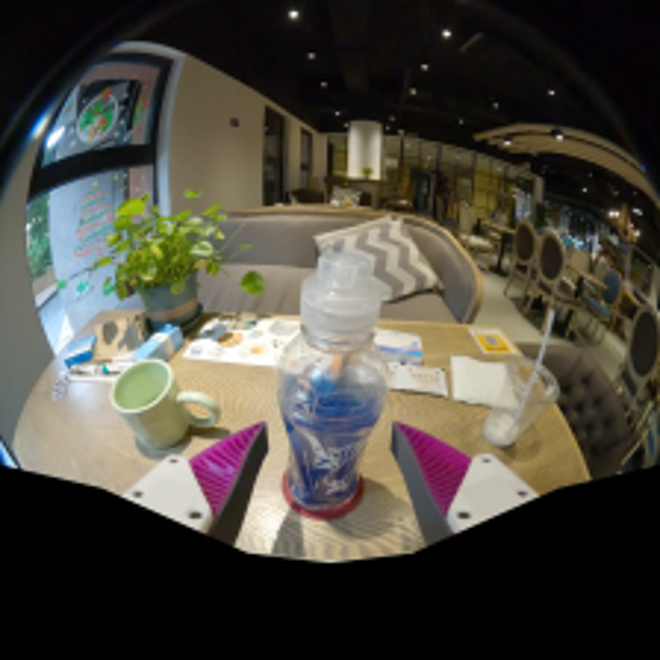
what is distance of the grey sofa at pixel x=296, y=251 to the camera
139.8 cm.
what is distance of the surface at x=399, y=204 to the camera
446.4 cm.
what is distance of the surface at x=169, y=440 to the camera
25.6 cm.
